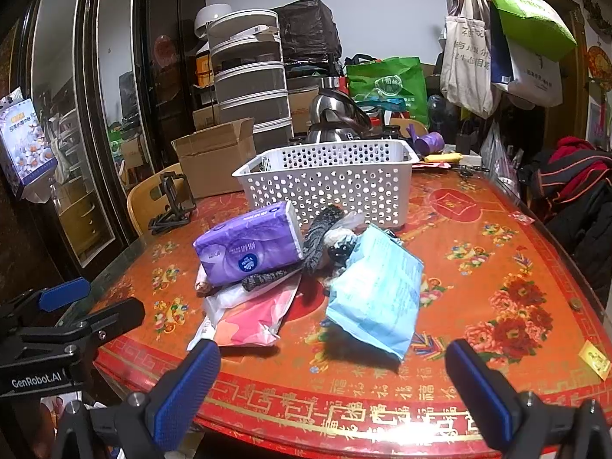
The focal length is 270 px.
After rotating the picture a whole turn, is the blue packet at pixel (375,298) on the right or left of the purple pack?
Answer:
right
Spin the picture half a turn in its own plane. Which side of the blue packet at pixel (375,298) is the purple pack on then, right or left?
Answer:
right
